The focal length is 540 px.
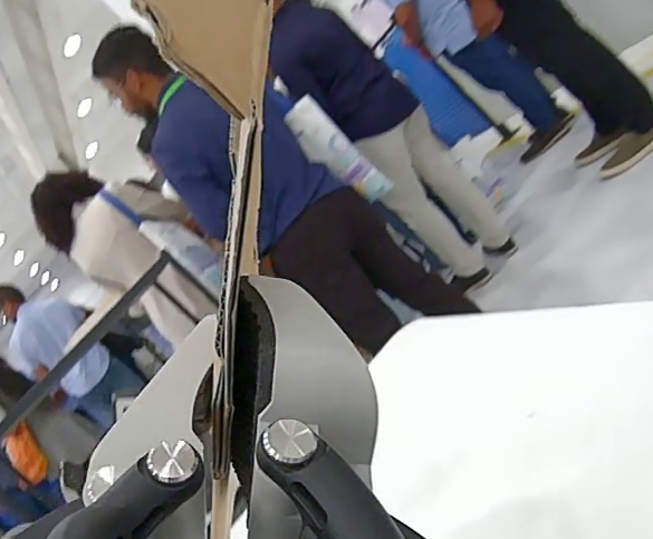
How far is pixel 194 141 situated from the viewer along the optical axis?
4.684ft

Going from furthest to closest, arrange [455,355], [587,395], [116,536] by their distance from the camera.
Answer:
[455,355] > [587,395] > [116,536]

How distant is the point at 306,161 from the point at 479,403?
114.9cm

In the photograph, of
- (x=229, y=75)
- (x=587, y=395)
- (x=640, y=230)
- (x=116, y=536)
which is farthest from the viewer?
(x=640, y=230)

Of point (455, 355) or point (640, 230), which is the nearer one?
point (455, 355)

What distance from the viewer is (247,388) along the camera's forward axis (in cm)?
11.2

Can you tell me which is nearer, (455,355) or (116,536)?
(116,536)

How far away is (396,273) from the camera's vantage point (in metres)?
1.681

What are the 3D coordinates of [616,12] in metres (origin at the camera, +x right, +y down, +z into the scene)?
(1.584, -1.413, 3.169)

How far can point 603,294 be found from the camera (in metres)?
1.910

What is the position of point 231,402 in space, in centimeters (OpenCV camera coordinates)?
(-2.1, 2.9, 11.2)

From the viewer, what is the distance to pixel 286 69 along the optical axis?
1.996 m

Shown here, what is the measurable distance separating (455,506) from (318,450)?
0.448 metres

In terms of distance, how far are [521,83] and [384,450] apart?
9.902 ft

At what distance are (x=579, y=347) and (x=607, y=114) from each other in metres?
2.391

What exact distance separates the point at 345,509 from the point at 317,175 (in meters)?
1.563

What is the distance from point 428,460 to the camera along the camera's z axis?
22.16 inches

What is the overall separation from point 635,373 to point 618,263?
5.601 ft

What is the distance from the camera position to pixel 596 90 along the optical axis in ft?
8.190

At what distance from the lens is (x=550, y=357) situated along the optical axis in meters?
0.543

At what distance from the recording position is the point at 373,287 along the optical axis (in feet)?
5.524

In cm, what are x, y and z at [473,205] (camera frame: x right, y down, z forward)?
(63.7, -28.0, 252.8)
